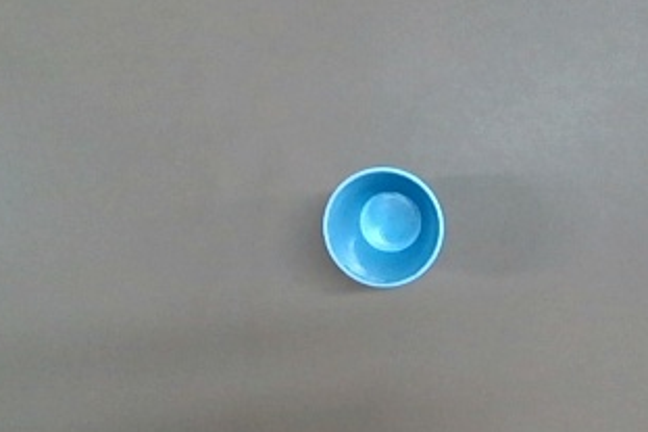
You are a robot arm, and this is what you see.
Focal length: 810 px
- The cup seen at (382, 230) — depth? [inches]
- 24.7 in
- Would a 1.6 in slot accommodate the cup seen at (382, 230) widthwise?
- Nope
